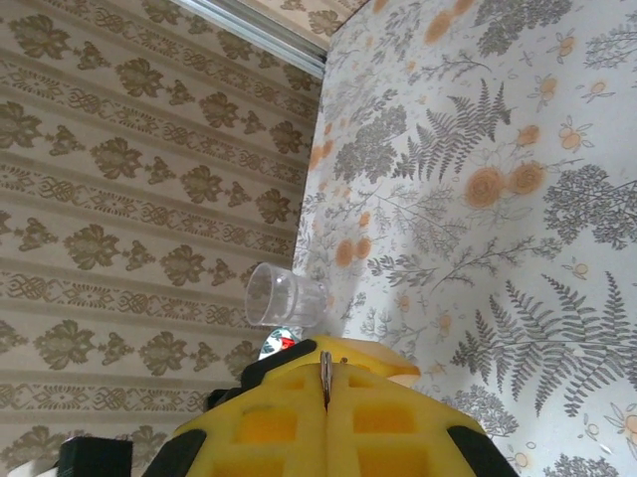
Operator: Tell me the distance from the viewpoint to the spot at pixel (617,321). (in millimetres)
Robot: 248 mm
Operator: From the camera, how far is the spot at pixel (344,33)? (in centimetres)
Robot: 68.9 cm
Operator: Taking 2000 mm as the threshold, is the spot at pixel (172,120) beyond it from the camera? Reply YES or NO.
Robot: NO
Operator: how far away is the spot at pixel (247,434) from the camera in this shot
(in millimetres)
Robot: 70 mm
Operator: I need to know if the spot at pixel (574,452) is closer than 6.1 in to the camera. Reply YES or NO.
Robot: NO
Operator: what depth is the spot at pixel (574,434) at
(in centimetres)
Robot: 25.4 cm
